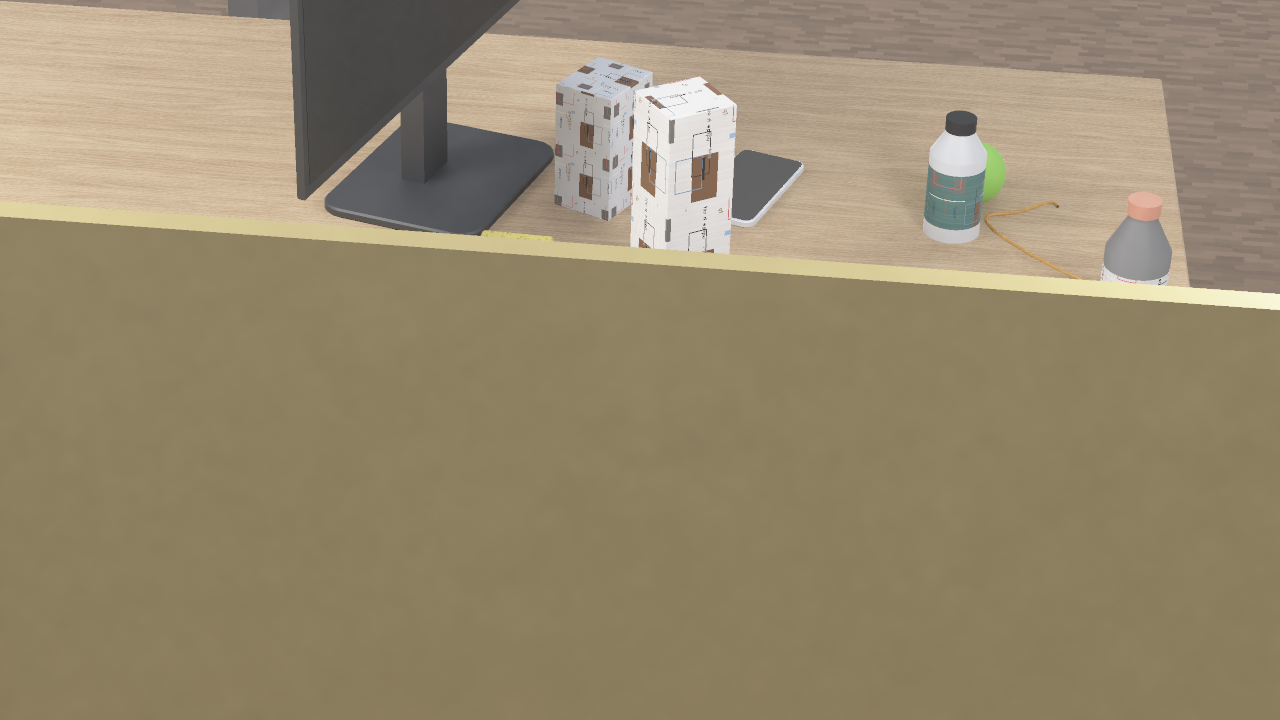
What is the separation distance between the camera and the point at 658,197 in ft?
8.225

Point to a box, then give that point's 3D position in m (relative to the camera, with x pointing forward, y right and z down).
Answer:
(596, 137), at (2.701, -0.042, -0.215)

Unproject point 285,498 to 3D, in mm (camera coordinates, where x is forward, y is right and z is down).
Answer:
(1845, -235, 92)

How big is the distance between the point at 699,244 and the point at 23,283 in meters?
0.880

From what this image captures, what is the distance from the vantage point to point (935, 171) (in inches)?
105.97

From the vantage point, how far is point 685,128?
2464 mm

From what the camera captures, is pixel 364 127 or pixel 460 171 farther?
pixel 460 171

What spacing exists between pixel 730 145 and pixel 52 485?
0.842 metres

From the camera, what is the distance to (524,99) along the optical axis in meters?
2.969

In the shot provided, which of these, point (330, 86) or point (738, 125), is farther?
point (738, 125)

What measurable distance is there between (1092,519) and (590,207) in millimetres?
1043

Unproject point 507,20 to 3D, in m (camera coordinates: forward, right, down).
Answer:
(4.691, -0.223, -0.571)

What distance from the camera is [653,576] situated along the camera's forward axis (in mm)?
1847

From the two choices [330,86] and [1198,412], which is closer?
[1198,412]

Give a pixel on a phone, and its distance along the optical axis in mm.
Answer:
(759,184), 2798 mm

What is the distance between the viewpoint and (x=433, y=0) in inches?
105.26

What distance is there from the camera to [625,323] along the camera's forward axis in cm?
175.0

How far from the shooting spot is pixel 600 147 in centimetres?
270.3

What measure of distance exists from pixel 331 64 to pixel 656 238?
0.331m
